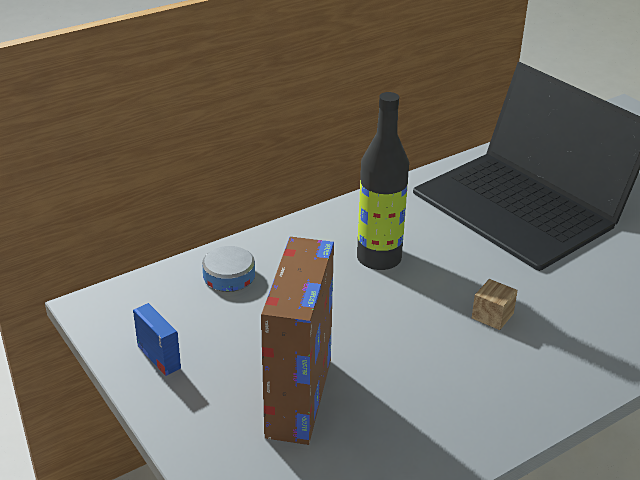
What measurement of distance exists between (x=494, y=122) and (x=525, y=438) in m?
1.298

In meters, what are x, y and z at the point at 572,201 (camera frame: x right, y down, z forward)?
(0.459, -0.070, 1.750)

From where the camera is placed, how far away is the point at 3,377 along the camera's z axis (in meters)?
2.593

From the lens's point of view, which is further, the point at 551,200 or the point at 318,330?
the point at 551,200

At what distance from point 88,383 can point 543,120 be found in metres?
1.118

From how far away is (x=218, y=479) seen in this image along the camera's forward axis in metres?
1.235

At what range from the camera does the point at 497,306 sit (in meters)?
1.456

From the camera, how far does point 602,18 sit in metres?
4.627

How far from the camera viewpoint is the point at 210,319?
1.489m

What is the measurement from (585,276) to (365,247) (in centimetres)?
36.7

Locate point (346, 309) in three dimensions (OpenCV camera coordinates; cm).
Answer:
(4.2, 10.9, 151.3)

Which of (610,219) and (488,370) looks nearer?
(488,370)

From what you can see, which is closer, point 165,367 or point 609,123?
point 165,367

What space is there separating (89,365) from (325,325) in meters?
0.363

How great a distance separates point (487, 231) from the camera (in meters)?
1.670

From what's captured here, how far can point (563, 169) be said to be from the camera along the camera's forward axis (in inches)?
69.30

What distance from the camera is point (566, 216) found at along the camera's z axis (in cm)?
170.9
